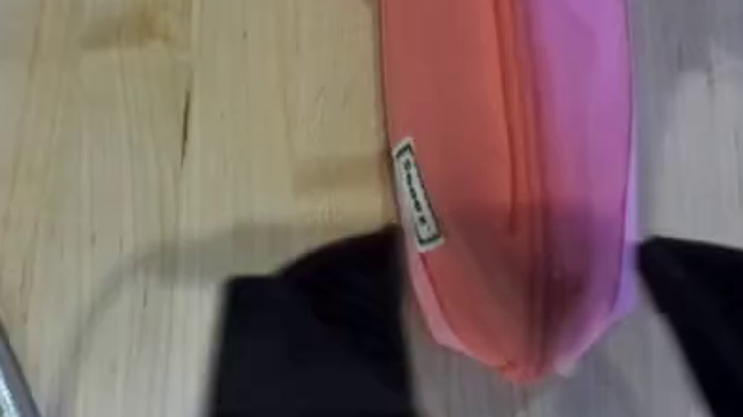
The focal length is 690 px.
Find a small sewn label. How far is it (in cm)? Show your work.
Position in the image: (412, 189)
Endpoints: (398, 145), (430, 249)
Size in the image = √((430 − 398)² + (249 − 145)²) = 109 px
Physical size ≈ 3.8 cm
Distance = focal length × physical size ÷ size in the image = 690 × 3.8 ÷ 109 = 24.1 cm
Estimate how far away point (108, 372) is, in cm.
26.4
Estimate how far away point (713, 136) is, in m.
0.27
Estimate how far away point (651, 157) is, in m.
0.27
